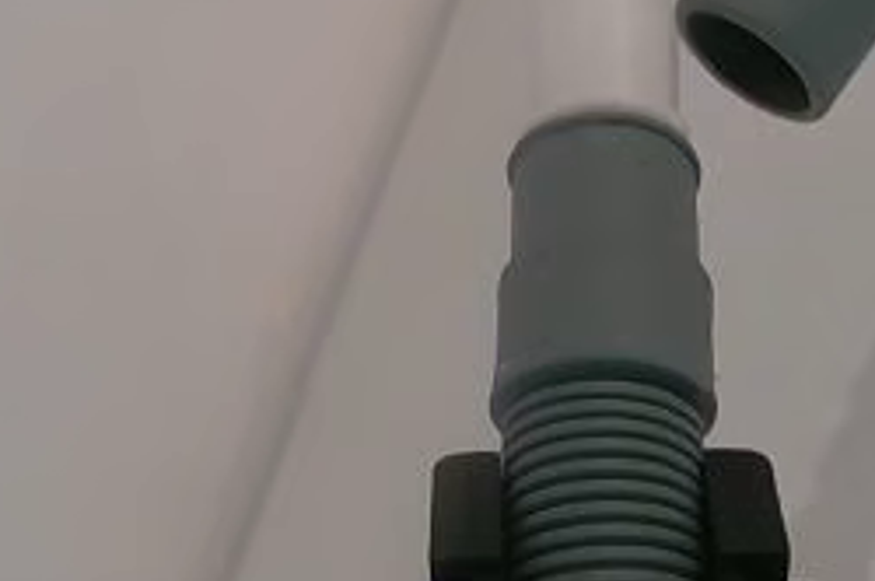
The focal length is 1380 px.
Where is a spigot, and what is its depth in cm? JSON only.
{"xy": [607, 50], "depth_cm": 16.6}
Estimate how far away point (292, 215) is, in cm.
45.6
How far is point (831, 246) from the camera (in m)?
0.341
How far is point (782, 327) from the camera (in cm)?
33.2
